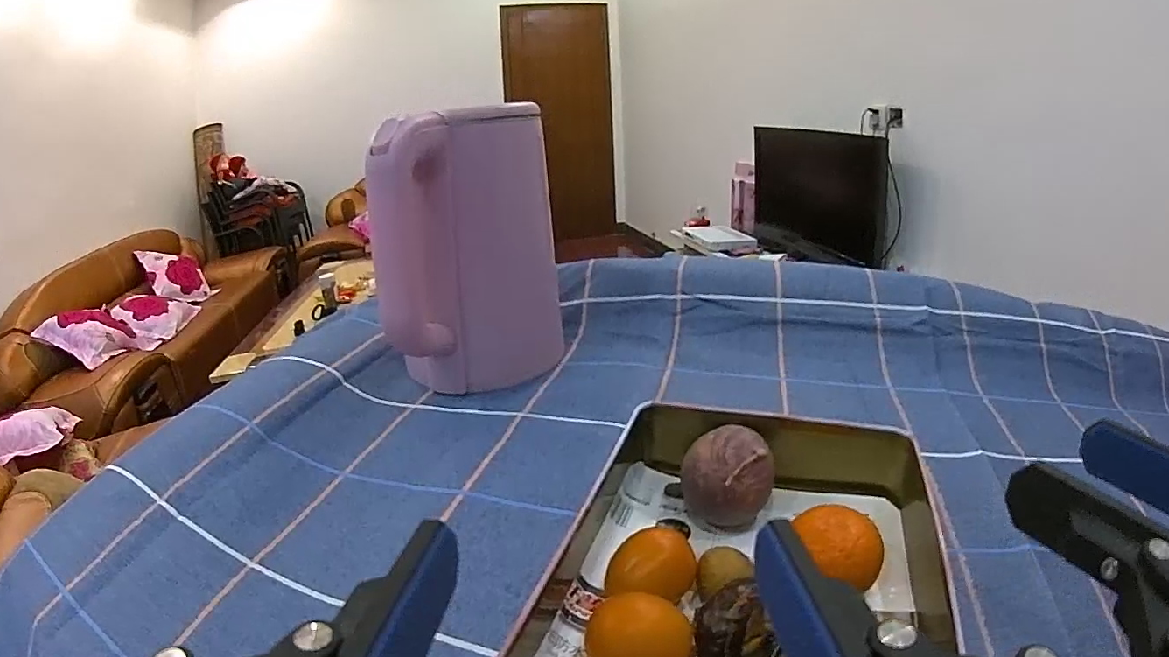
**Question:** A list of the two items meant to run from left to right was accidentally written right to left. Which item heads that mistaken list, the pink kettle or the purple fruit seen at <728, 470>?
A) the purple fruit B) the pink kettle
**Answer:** A

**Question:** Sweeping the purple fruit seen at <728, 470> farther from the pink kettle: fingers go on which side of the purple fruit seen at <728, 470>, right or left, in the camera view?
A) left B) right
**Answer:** A

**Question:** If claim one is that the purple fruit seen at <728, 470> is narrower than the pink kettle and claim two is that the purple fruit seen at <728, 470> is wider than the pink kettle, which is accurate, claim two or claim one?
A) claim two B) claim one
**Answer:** B

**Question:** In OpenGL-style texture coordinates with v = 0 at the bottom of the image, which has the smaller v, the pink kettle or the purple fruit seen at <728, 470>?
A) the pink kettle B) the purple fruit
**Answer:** B

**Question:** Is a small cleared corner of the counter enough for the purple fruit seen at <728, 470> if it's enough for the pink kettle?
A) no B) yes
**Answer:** B

